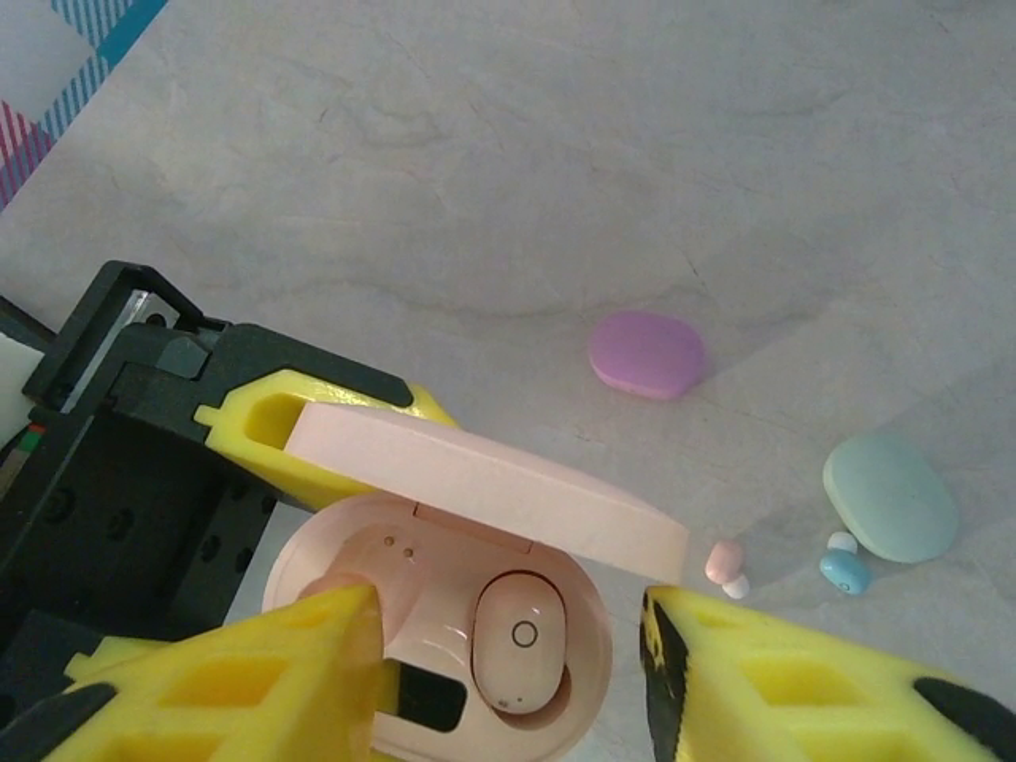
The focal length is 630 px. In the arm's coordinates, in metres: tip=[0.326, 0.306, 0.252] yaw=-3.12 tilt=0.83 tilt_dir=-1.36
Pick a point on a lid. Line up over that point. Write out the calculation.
Lid: pixel (488, 483)
Going straight down, the gripper lands at: (519, 617)
Error right in the picture ≈ 0.003 m
Error up in the picture ≈ 0.015 m
Picture right, in the arm's axes = (cos(yaw), sin(yaw)) = (cos(-3.12), sin(-3.12)) = (-1.000, -0.022)
Picture up, in the arm's axes = (-sin(yaw), cos(yaw)) = (0.022, -1.000)
Move = error right × picture right + error up × picture up = 0.003 × (-1.000, -0.022) + 0.015 × (0.022, -1.000) = (-0.003, -0.015) m
New position = tip + move = (0.326, 0.306) + (-0.003, -0.015) = (0.323, 0.291) m
Distance to move = √((-0.003)² + (-0.015)²) = 0.015 m
Lined up already (within 0.02 m)? 0.015 < 0.02, so yes
